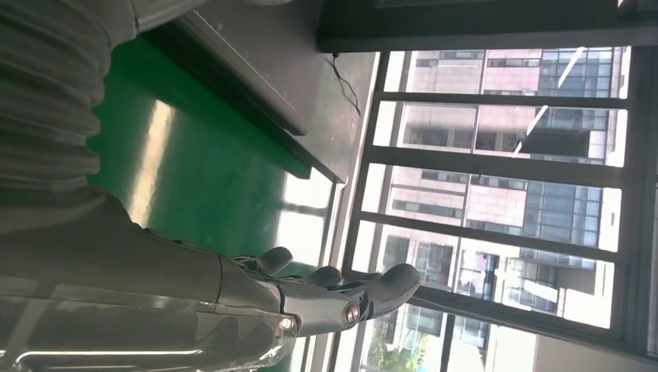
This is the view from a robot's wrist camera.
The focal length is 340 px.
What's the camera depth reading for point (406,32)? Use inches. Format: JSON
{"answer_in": 22.2}
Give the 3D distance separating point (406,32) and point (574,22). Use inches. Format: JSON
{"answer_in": 9.4}
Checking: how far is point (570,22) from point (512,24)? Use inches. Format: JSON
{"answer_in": 2.9}
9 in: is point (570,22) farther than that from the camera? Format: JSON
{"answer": true}
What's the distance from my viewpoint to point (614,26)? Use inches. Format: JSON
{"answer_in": 18.0}
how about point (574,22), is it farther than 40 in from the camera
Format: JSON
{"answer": false}
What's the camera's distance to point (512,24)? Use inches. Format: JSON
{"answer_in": 19.9}
